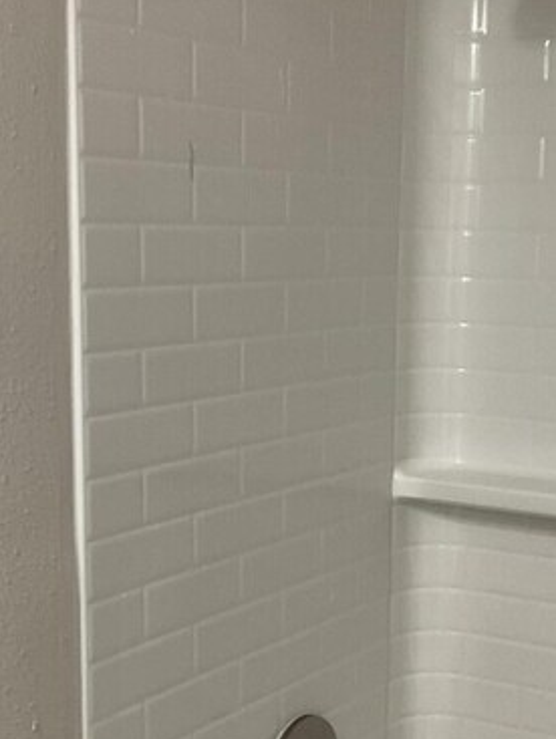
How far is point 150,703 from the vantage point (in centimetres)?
138

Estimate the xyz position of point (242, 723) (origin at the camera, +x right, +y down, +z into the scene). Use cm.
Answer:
(-4, 40, 152)

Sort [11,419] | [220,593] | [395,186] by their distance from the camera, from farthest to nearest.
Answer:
[395,186]
[220,593]
[11,419]

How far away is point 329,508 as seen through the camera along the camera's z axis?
5.44ft

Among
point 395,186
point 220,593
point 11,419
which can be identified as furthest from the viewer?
point 395,186

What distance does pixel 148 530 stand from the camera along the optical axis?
1364 mm

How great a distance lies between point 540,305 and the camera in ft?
5.75

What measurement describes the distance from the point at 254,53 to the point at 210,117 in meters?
0.11

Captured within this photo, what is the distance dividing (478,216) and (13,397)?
2.60 feet

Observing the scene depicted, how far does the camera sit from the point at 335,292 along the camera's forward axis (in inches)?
64.9

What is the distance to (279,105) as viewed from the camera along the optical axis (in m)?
1.52

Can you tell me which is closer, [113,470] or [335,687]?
[113,470]

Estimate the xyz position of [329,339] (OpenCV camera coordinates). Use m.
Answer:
(0.06, -0.04, 1.64)

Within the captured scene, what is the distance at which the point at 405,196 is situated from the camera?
1.78 metres

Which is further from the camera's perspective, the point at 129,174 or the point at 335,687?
the point at 335,687

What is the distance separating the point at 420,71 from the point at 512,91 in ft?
0.40

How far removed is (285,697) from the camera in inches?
63.2

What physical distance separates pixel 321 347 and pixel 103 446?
0.40 m

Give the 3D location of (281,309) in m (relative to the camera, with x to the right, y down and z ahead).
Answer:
(0.00, -0.07, 1.54)

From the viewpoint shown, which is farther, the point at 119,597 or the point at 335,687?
the point at 335,687

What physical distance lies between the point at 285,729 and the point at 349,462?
13.2 inches

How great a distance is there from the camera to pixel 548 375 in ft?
5.75

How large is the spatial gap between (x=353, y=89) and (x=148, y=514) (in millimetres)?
598
